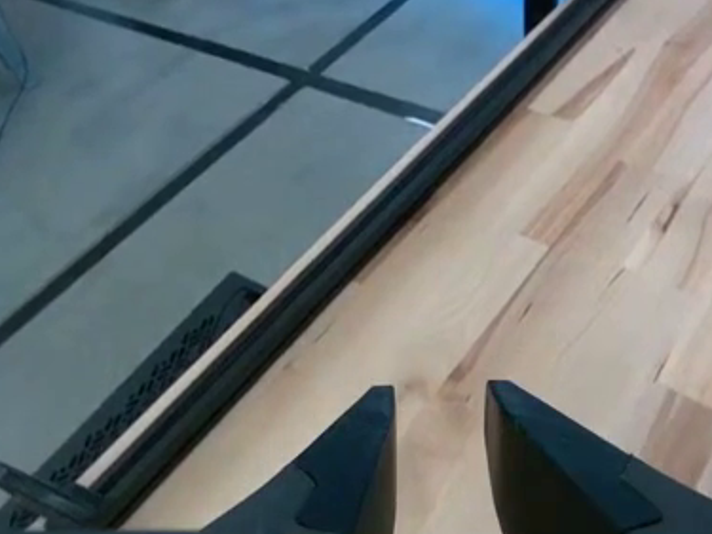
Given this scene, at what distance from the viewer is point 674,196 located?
1.282 feet

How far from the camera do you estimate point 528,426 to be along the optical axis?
0.08m

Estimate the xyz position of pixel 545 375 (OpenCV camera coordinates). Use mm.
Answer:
(104, 59, 329)

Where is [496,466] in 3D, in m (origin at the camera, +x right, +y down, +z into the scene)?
(0.022, 0.031, 0.094)

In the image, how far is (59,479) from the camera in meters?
0.67

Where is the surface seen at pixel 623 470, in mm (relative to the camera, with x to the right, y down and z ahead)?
(31, 24, 69)

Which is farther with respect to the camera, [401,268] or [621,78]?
[621,78]

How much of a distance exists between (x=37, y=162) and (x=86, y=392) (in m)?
1.20

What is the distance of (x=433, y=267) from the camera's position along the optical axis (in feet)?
1.31

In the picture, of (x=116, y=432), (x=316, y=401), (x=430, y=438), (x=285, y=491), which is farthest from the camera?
(x=116, y=432)

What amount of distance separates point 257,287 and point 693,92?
539mm

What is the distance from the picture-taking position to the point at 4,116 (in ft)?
8.77

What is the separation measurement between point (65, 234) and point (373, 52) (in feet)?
4.13

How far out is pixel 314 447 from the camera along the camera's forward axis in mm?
78

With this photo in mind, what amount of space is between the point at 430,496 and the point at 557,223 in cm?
19.8

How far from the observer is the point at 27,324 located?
5.789ft

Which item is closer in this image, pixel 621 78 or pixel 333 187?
pixel 621 78

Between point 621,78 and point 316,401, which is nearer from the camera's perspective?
point 316,401

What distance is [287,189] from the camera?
6.248 ft

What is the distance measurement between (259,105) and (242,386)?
2.03 meters

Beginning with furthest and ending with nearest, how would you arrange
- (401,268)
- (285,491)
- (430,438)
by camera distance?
(401,268), (430,438), (285,491)

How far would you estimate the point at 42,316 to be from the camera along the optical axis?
1.77 m

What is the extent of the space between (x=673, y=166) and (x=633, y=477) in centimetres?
39.8
